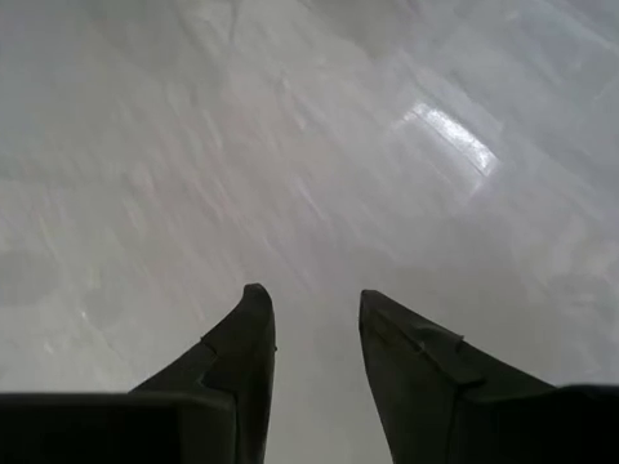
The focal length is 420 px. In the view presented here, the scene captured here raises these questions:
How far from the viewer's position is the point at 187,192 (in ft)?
0.68

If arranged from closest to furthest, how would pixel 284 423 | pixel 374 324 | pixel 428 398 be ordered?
pixel 428 398 < pixel 374 324 < pixel 284 423

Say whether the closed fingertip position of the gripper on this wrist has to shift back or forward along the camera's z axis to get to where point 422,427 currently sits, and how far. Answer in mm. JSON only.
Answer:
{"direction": "back", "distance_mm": 34}

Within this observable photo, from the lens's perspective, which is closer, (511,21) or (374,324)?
(374,324)

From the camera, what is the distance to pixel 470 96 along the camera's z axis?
164mm

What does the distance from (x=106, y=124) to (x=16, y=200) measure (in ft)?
0.28

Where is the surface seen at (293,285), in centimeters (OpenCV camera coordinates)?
(-0.8, 2.4, 18.6)

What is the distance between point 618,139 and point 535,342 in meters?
0.07

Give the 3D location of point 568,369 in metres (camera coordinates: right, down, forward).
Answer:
(0.088, 0.047, 0.149)

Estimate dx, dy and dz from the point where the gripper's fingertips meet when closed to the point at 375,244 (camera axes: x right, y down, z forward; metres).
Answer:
(0.025, -0.014, 0.065)

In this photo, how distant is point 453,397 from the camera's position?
0.213 feet

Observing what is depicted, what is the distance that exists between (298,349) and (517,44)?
0.15m

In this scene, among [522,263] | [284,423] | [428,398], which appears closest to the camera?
[428,398]

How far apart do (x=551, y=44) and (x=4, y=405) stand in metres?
0.18

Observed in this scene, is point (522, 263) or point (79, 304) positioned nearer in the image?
point (522, 263)

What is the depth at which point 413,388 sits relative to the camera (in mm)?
79

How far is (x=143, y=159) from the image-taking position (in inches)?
8.59

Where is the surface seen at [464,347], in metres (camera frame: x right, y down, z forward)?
(0.027, 0.020, 0.075)

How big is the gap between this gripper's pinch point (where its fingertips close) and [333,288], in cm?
7.0

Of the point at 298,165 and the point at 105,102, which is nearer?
the point at 298,165

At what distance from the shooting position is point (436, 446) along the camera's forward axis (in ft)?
0.23

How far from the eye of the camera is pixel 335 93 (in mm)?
183

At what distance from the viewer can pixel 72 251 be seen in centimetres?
23.4

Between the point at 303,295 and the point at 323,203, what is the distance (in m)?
0.04

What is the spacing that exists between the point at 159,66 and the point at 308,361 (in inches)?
6.68

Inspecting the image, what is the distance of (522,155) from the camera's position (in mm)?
157

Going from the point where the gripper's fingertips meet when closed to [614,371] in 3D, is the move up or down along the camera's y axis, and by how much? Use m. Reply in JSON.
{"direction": "down", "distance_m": 0.027}
